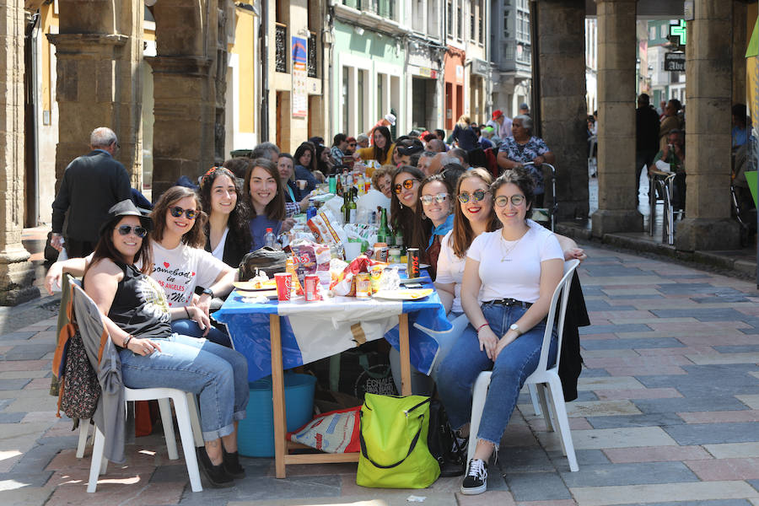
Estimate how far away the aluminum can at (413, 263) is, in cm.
555.9
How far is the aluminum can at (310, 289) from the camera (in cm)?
496.5
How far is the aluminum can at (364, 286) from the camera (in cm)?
500.0
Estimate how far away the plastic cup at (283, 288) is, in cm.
498.0
